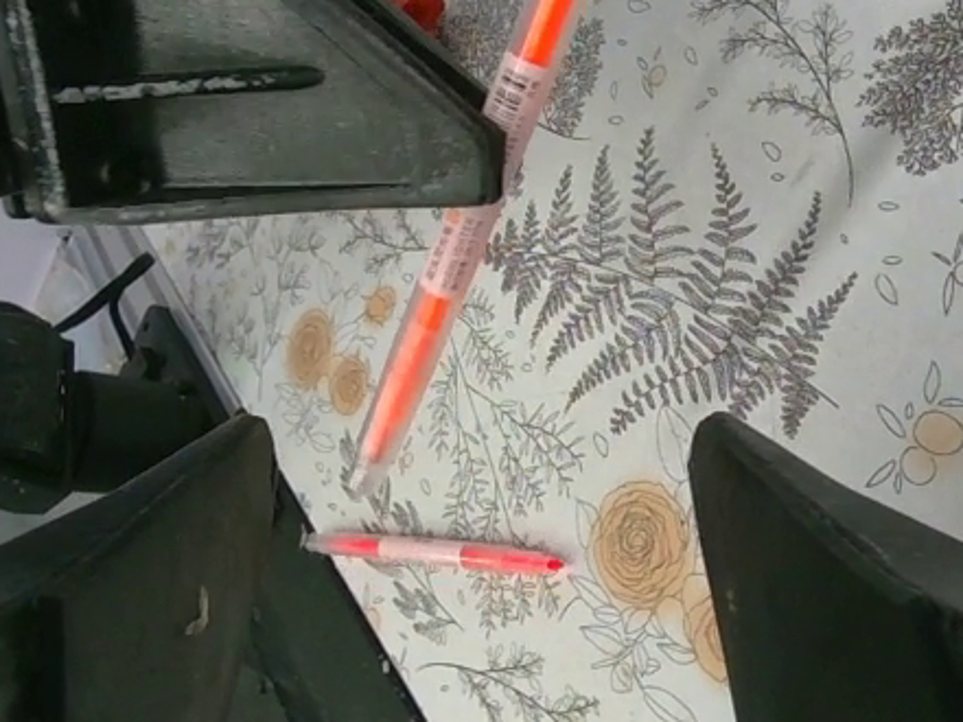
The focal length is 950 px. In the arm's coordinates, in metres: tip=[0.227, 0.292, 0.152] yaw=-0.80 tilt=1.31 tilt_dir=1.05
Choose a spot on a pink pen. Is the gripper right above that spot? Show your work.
Pink pen: at (351, 545)
Going straight down, the gripper lands at: (891, 507)
Gap right in the image ≈ -0.228 m
Gap up in the image ≈ 0.004 m
Image right, in the arm's axes = (cos(yaw), sin(yaw)) = (cos(-0.80), sin(-0.80)) = (0.697, -0.717)
Image up, in the arm's axes = (-sin(yaw), cos(yaw)) = (0.717, 0.697)
Move = gap right × image right + gap up × image up = -0.228 × (0.697, -0.717) + 0.004 × (0.717, 0.697) = (-0.156, 0.166) m
Target = tip + move = (0.227, 0.292) + (-0.156, 0.166) = (0.071, 0.458) m
Length of the move = √((-0.156)² + 0.166²) = 0.228 m
Lined up (within 0.02 m)? 0.228 ≥ 0.02, so no
